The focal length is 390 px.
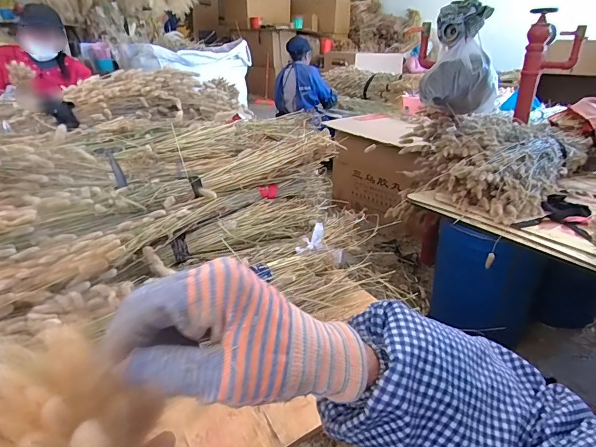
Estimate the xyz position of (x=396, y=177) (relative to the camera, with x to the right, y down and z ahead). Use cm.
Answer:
(57.1, -26.4, 223.6)

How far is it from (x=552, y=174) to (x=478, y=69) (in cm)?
56.7

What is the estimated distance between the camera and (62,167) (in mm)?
807

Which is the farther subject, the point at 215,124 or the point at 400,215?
the point at 400,215

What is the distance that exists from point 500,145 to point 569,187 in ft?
1.527

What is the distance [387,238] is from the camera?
2.235 metres

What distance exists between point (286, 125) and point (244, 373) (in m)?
1.008

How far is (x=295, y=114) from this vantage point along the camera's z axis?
1188 mm

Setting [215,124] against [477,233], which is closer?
[215,124]

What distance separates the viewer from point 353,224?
0.975 meters

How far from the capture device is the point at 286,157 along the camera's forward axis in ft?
2.996

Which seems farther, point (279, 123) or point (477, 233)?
point (477, 233)

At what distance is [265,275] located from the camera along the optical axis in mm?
758

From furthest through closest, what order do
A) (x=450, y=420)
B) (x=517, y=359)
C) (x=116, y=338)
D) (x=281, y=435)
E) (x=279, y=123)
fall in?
1. (x=279, y=123)
2. (x=281, y=435)
3. (x=517, y=359)
4. (x=450, y=420)
5. (x=116, y=338)

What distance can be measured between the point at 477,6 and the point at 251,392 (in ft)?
5.726

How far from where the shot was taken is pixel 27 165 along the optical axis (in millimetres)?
772

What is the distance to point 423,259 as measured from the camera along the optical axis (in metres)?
1.999

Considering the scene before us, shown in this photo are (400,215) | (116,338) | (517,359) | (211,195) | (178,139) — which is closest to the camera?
(116,338)

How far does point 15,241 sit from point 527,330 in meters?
1.568

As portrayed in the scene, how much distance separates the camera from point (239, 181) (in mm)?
878

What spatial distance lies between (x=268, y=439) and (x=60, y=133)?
0.706m

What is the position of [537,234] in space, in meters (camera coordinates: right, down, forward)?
(0.736, 0.035, 1.170)

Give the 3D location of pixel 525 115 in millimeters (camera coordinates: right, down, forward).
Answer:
(1141, -542, 1899)
